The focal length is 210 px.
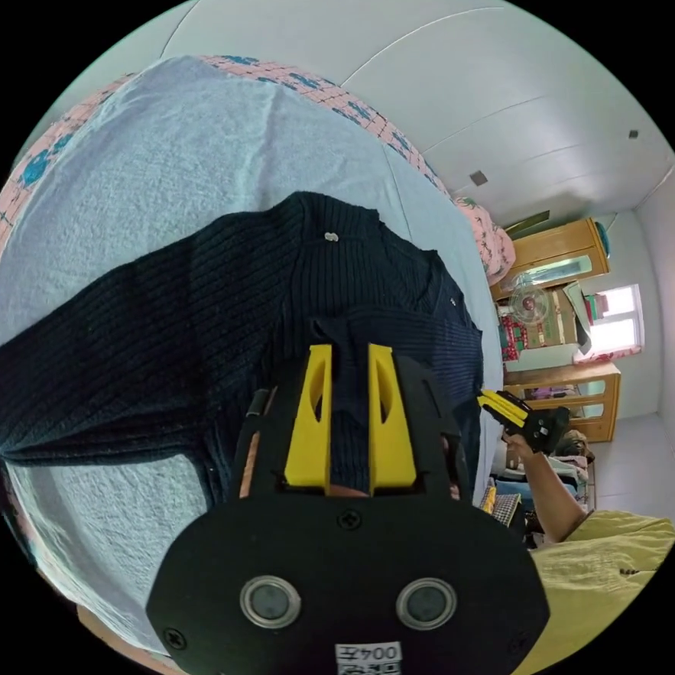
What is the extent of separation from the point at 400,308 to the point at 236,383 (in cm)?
22.2

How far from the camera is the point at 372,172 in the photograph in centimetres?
34.4

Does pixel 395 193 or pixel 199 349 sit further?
pixel 395 193

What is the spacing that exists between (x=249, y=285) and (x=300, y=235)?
3.17 inches

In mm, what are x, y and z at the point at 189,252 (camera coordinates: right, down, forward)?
(-115, -66, 138)

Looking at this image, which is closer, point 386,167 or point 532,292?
point 386,167

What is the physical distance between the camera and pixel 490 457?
48.8 centimetres

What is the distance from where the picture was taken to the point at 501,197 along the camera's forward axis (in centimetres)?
122.0

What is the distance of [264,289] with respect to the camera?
0.555 ft

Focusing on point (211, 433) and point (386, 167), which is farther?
point (386, 167)

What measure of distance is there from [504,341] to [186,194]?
3039 mm

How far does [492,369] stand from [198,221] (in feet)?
2.509

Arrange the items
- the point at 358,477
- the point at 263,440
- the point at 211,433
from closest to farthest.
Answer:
the point at 263,440 → the point at 211,433 → the point at 358,477

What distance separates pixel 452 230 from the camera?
0.551 meters

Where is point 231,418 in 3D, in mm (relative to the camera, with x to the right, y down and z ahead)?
(-75, 55, 134)

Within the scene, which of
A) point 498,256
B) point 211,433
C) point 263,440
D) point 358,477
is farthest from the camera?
point 498,256

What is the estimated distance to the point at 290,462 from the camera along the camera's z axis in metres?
0.063

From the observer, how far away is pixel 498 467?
4.949 ft

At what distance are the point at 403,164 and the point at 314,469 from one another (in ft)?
2.173

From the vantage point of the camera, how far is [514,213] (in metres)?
1.493

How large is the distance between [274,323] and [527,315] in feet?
8.190

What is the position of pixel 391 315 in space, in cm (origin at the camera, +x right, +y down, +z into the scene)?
(6.7, -2.8, 26.2)

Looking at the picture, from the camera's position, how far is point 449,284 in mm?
423
